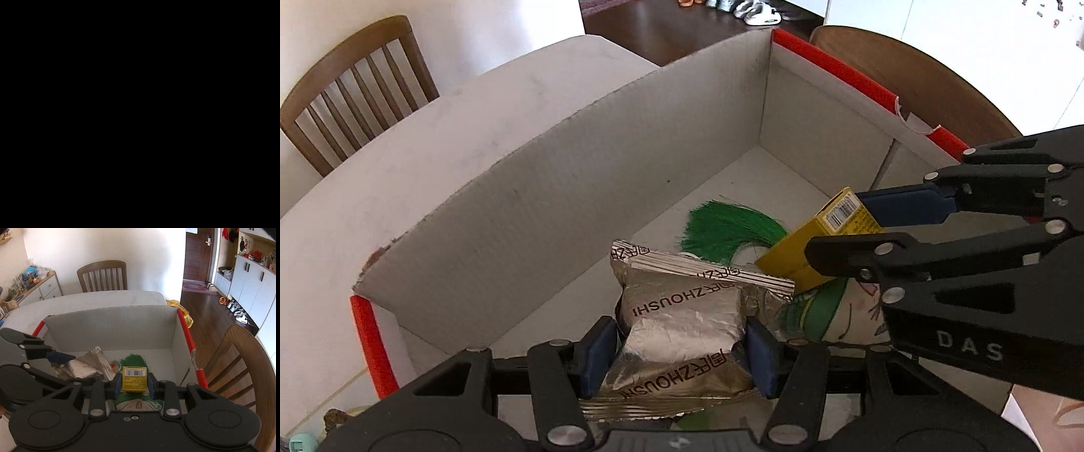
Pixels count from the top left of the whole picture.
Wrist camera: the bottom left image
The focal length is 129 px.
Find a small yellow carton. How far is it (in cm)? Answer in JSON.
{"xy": [134, 379], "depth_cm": 13.4}
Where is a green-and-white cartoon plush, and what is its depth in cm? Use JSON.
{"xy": [139, 405], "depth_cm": 16.7}
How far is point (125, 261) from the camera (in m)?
0.953
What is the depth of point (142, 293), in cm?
47.0
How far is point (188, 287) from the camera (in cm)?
212.6
